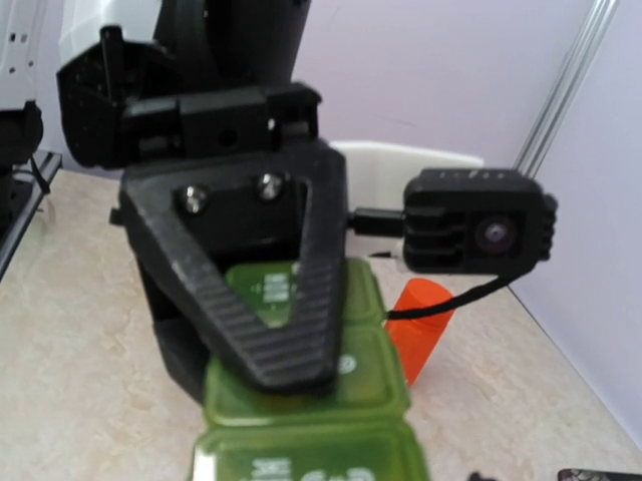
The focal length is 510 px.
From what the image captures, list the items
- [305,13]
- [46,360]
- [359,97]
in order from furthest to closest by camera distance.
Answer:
[359,97] > [46,360] > [305,13]

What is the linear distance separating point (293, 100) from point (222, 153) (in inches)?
1.11

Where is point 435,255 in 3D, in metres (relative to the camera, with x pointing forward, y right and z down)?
(0.175, 0.041, 0.005)

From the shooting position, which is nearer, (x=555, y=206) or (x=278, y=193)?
(x=278, y=193)

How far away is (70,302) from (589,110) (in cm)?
78.8

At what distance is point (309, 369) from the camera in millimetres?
94

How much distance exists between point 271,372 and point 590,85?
0.86m

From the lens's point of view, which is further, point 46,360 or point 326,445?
point 46,360

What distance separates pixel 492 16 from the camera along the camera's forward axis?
72.7 centimetres

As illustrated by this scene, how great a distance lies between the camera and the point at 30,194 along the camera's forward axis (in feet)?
1.86

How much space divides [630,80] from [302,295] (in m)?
0.79

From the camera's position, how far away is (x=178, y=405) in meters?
0.39

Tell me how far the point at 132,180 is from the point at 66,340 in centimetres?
32.8

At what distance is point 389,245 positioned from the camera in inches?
7.99

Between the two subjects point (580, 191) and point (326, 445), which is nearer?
point (326, 445)

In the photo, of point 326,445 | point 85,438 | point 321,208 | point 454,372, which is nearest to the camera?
point 326,445

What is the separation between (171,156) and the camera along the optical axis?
0.15 m

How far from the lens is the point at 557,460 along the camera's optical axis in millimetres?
476

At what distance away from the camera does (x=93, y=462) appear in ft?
1.04

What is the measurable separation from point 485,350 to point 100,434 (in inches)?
18.26

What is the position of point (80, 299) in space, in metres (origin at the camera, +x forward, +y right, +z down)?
(0.451, -0.220, 0.055)

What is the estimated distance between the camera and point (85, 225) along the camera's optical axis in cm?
55.7

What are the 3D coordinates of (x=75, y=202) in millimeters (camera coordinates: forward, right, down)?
(592, -295, -46)
